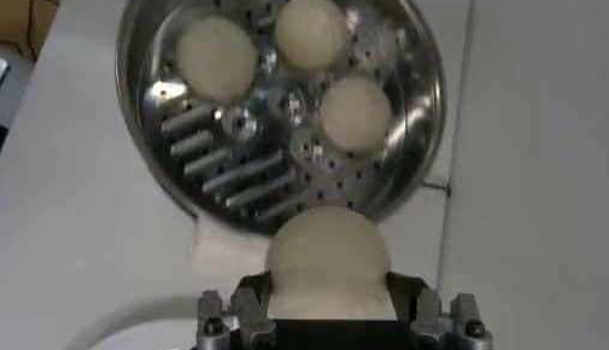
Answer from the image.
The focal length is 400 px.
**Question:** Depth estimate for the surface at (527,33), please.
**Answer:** 52.6 centimeters

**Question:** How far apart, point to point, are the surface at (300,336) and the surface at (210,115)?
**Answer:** 28.6 centimeters

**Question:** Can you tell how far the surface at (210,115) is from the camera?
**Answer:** 39.4 centimeters

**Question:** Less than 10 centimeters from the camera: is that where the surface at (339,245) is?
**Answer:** no

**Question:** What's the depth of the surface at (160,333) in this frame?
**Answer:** 45.7 centimeters

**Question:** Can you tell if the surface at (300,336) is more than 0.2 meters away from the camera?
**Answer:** no

